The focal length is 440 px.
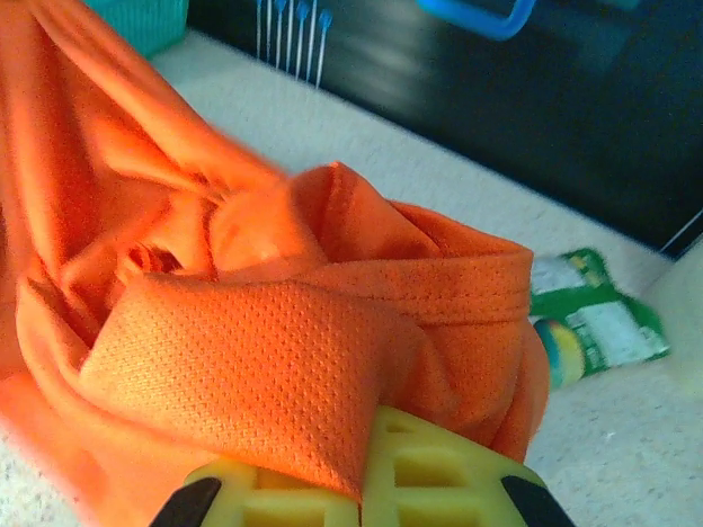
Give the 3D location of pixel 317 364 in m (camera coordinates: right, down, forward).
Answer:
(-0.006, 0.016, 0.071)

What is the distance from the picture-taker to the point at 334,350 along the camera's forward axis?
0.072 metres

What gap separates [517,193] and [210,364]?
52.6 centimetres

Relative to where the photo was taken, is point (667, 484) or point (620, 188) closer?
point (667, 484)

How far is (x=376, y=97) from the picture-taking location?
0.600 metres

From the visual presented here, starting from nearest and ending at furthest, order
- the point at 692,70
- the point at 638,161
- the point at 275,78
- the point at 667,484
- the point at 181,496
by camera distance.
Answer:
the point at 181,496, the point at 667,484, the point at 692,70, the point at 638,161, the point at 275,78

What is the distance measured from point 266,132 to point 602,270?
1.350 ft

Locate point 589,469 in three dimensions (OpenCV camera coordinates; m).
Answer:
(0.185, 0.160, 0.338)

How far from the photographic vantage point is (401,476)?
7.1cm

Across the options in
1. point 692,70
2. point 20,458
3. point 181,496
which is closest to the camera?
point 181,496

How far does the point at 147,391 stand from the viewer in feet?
0.249

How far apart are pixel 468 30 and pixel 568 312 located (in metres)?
0.324

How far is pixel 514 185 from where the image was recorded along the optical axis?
21.48 inches

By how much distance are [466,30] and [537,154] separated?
166 millimetres

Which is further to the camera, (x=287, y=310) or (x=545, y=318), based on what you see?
(x=545, y=318)

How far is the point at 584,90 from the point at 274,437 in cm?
51.7

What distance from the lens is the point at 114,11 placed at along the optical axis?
0.507 m

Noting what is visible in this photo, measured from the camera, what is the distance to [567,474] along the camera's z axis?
1.094 ft

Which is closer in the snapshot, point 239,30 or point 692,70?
point 692,70

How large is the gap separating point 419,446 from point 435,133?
0.562 metres

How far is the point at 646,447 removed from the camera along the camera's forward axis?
355 millimetres

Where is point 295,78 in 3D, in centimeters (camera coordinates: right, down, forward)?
(-8.2, -27.3, 65.0)

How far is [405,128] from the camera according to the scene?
60.7 centimetres
